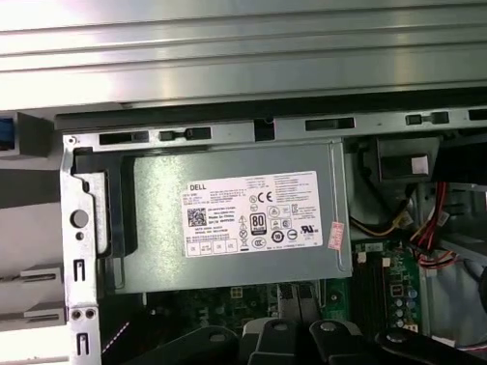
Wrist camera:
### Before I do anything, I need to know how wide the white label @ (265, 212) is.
4.2 cm.

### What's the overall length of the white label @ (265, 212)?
7.7 cm.

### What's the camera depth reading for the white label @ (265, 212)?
21.5 cm.

